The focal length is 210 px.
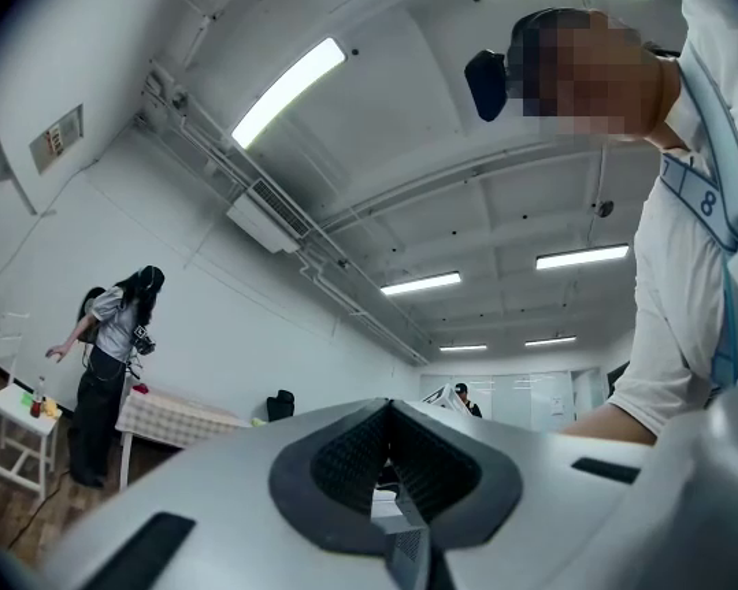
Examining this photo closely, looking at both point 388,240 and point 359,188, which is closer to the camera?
point 359,188

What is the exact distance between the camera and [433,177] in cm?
202.7

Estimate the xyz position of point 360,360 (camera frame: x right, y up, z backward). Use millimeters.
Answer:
(-198, -1475, -4517)

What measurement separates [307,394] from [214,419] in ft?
6.931

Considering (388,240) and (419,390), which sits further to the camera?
(419,390)

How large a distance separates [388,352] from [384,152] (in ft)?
15.412

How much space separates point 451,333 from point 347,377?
3641 mm

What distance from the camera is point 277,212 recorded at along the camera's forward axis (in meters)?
2.357

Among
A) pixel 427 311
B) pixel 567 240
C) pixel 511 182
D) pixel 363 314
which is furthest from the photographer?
pixel 427 311

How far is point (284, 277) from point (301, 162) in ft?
5.825

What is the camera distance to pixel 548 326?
180.37 inches

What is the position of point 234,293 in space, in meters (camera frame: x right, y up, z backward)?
(-1.850, 0.029, -2.627)

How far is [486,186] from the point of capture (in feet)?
7.300

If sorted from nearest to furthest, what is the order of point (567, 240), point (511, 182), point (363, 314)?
point (511, 182), point (567, 240), point (363, 314)

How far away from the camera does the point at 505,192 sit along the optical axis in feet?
7.217

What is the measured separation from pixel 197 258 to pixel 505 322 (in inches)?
253.31

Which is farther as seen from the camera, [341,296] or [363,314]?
[363,314]

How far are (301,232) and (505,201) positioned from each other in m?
2.756

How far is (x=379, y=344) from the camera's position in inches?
206.73

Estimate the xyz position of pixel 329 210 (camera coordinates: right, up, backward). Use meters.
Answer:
(-0.580, 1.219, -2.865)

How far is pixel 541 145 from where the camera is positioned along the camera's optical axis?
1367 mm

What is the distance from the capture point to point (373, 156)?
2.114 m

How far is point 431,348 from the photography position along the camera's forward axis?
6.162 metres
